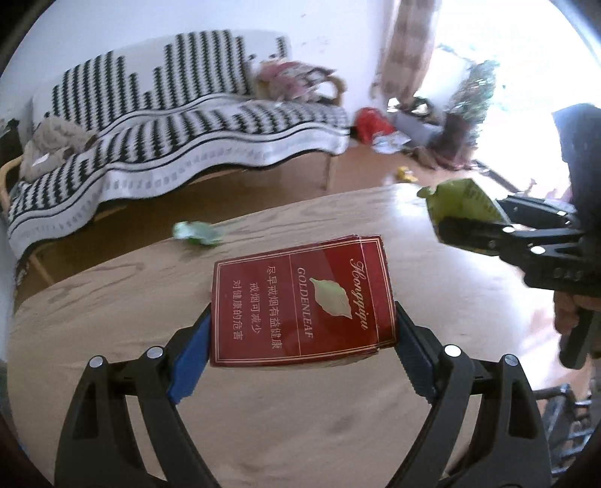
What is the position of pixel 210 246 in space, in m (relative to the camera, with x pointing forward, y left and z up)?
(0.370, 0.154, -0.005)

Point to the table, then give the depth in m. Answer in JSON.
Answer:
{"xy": [113, 300], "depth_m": 0.266}

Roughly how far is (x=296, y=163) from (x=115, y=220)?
126.5 cm

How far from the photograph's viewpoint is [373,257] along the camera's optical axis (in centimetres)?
10.8

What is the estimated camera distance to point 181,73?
841 millimetres

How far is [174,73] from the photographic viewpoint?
2.687 feet

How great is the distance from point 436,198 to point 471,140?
287.3cm

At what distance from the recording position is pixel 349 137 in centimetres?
213.1

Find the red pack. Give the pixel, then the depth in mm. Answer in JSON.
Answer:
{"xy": [301, 300], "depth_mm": 101}

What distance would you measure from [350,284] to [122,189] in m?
0.800

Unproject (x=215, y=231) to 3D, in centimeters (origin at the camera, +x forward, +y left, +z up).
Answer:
(36.8, 14.4, 2.1)

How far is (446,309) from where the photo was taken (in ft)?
1.072

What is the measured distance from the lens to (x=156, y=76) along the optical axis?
76.9cm

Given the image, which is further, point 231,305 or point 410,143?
point 410,143

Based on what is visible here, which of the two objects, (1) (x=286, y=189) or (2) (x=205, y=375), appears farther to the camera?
(1) (x=286, y=189)

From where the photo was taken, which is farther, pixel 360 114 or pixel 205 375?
pixel 360 114

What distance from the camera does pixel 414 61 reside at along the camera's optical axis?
1.451m

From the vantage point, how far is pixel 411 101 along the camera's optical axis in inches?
73.78

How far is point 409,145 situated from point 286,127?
1.859 m
